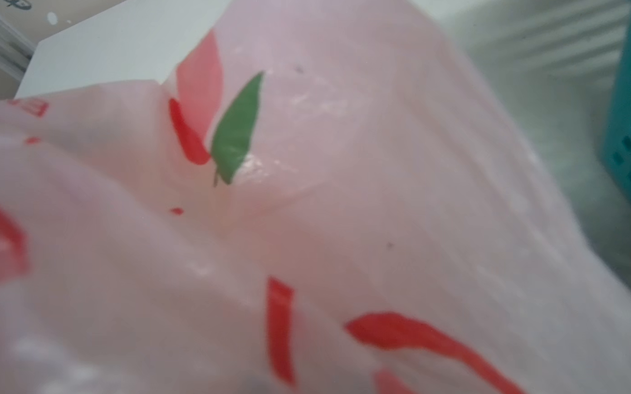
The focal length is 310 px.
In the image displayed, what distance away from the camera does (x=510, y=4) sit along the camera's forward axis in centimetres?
22.1

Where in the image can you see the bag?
[346,161]

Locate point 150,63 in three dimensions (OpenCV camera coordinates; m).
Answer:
(-0.185, -0.140, 0.335)

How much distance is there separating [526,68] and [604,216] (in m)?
0.097

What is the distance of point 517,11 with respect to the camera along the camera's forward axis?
0.217 meters

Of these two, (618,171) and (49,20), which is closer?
(618,171)

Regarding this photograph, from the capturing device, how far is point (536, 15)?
8.32 inches

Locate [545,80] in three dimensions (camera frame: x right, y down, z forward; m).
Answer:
(0.142, -0.068, 0.191)

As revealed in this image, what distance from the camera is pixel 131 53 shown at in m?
0.356

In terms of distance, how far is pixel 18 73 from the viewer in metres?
0.468

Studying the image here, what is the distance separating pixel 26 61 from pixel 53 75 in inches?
5.56

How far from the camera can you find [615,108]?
0.136 m

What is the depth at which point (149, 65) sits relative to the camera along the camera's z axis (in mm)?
333

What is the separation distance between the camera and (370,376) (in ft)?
0.414

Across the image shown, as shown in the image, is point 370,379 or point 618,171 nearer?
point 370,379

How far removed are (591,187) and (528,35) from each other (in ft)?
0.351

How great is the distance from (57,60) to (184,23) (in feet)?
0.697

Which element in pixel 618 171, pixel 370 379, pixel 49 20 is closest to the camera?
pixel 370 379
